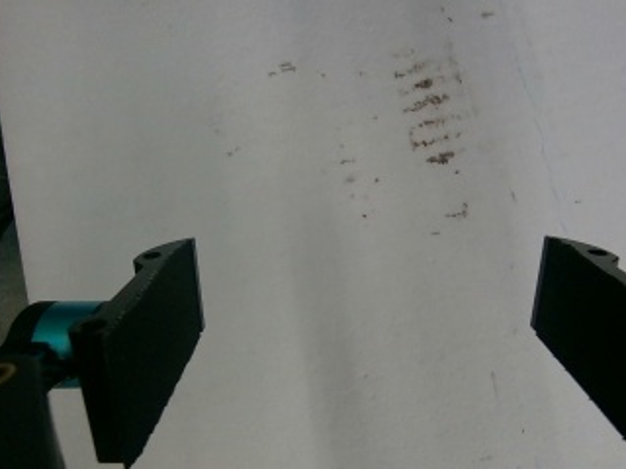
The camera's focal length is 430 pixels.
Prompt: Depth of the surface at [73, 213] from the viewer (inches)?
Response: about 9.3 in

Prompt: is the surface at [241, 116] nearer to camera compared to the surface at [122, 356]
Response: no

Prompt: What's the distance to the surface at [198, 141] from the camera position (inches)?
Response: about 9.6 in

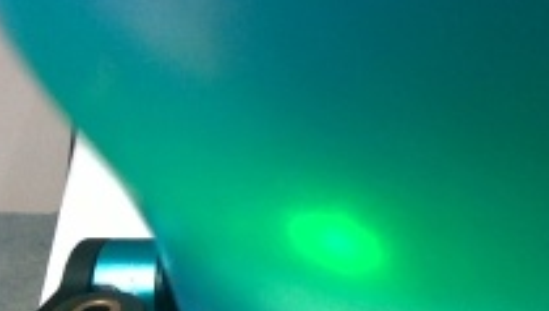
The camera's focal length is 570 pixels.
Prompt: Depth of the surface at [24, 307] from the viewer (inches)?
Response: about 13.5 in

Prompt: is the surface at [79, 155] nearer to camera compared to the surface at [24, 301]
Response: yes

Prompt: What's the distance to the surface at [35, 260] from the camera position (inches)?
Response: about 14.2 in

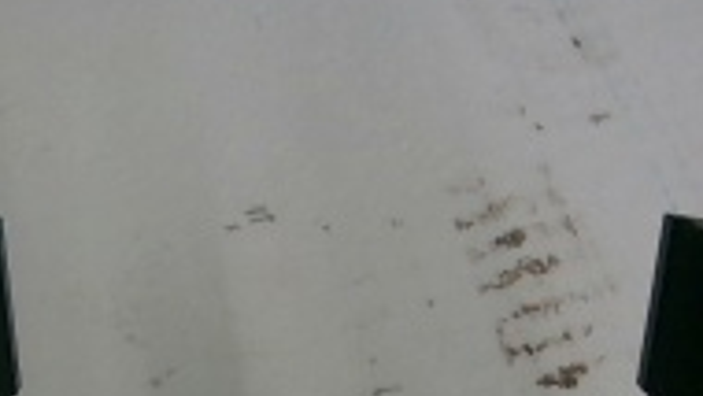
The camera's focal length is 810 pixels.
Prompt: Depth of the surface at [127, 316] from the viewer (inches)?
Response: about 9.1 in

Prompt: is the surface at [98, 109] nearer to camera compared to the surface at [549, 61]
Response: yes

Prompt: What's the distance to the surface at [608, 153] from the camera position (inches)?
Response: about 11.4 in

